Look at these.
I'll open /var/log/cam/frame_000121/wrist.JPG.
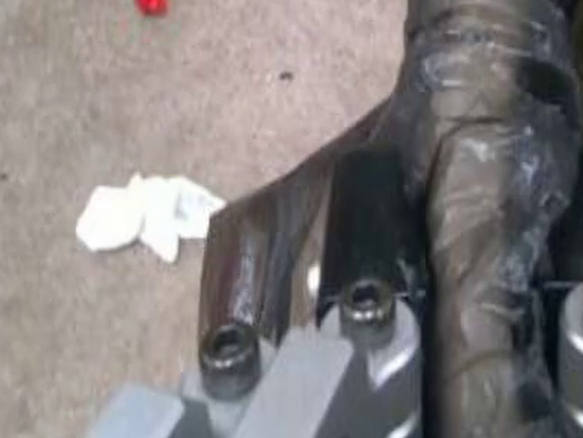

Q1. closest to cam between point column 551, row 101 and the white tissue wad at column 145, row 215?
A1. Point column 551, row 101

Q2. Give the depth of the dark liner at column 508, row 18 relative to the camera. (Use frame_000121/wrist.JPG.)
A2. Approximately 12.3 centimeters

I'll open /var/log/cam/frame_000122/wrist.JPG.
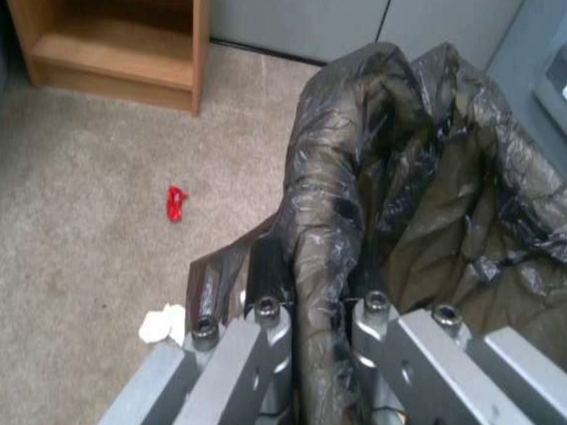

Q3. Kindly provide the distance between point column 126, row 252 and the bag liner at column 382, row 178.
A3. Approximately 58.5 centimeters

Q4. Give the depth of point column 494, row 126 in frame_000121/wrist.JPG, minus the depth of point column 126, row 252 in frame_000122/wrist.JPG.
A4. -51.3 centimeters

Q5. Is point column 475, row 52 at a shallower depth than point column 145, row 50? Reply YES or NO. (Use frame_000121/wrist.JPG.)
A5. YES

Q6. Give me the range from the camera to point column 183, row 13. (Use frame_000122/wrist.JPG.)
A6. Approximately 104.8 centimeters

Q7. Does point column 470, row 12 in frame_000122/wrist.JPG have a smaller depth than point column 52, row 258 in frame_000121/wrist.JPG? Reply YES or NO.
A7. NO

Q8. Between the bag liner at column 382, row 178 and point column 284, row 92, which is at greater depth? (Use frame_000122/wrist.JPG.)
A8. Point column 284, row 92

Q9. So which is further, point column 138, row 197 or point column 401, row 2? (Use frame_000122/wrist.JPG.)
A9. Point column 401, row 2

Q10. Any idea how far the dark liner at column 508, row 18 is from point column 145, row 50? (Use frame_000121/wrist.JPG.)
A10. Approximately 63.2 centimeters

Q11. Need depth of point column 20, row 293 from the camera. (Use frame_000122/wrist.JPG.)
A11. Approximately 54.1 centimeters

